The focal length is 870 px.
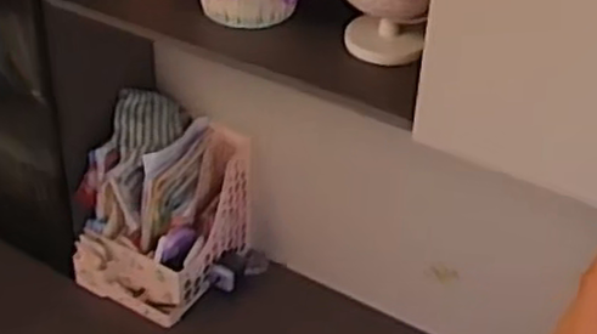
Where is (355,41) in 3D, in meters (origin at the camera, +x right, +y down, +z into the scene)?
(0.088, -0.193, 1.341)

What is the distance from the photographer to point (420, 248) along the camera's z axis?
82.38 inches

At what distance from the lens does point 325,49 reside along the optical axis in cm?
154.9

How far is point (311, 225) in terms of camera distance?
1.997 metres

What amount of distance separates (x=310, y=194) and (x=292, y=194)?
41 mm

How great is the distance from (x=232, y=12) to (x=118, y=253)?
26.33 inches

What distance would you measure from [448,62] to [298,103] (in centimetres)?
66.3

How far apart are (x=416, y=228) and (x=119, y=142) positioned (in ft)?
2.458

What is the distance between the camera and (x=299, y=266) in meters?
2.065

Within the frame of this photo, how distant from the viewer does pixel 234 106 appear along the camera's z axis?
69.96 inches

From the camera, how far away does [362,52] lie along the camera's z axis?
1346mm

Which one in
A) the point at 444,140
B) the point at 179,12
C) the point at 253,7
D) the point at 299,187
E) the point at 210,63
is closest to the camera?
the point at 444,140

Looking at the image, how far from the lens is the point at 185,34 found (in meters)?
1.571

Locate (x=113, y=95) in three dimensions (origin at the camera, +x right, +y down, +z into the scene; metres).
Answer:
(-0.370, -0.144, 1.724)

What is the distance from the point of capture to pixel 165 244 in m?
1.722

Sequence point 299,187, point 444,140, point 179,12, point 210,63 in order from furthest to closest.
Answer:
1. point 299,187
2. point 210,63
3. point 179,12
4. point 444,140

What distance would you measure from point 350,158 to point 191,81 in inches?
15.11

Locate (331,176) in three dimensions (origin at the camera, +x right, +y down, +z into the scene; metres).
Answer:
(0.072, 0.021, 1.911)

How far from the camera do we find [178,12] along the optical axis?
4.930 ft

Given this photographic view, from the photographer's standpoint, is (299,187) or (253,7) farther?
(299,187)

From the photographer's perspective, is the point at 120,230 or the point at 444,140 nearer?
the point at 444,140

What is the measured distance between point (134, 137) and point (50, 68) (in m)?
0.240
